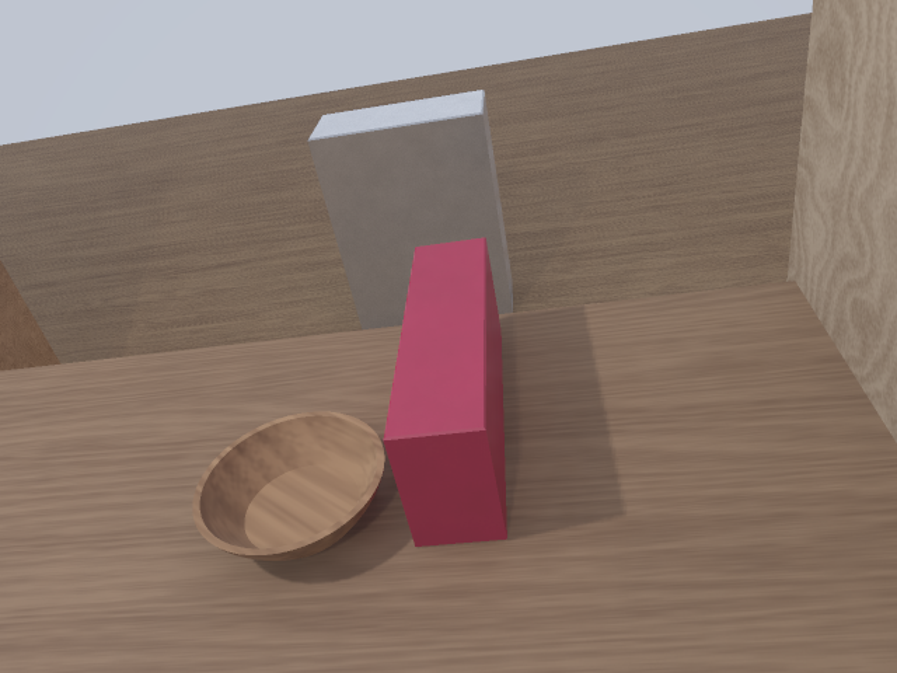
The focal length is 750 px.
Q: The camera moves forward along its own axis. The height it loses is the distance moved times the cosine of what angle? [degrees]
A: 56 degrees.
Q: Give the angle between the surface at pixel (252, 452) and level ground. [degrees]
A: 59 degrees.
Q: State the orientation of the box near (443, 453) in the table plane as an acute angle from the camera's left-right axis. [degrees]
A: 88 degrees.
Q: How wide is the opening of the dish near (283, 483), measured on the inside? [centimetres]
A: 7.5 centimeters.
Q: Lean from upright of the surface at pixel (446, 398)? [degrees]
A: 90 degrees.
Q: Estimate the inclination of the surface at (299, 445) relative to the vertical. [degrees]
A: 36 degrees.
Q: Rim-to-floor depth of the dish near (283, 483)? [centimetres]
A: 1.9 centimeters.
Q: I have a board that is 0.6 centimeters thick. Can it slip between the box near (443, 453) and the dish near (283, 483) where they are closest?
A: Yep.
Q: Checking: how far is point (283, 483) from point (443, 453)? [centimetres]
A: 10.3 centimeters.
